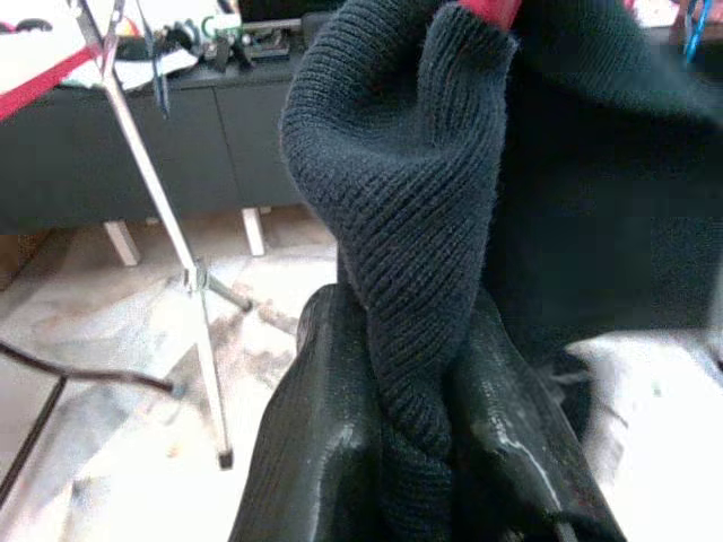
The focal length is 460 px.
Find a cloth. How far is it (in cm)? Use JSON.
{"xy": [398, 130], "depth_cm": 7.4}
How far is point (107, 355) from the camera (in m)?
1.057
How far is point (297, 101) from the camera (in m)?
0.079
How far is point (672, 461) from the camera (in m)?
0.830
